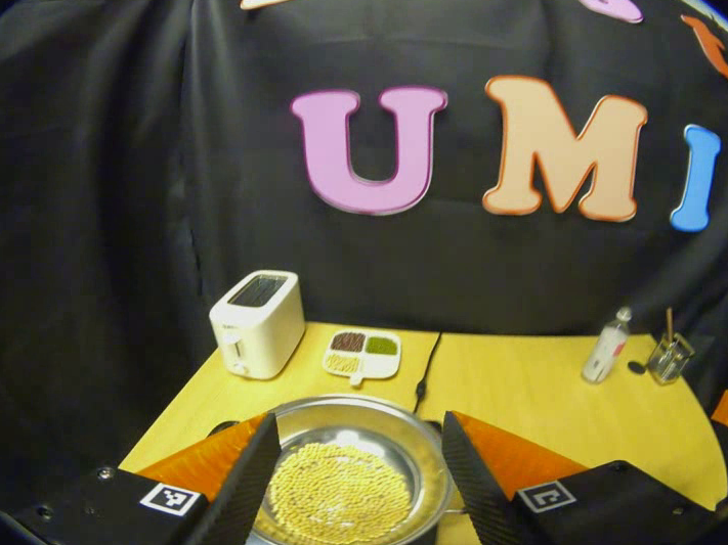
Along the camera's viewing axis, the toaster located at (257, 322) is 524 mm out.
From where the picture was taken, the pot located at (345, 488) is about 333 mm away.
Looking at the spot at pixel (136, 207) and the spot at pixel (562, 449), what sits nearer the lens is the spot at pixel (562, 449).
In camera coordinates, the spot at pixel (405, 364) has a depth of 620 mm.
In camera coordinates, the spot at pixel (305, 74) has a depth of 533 mm.
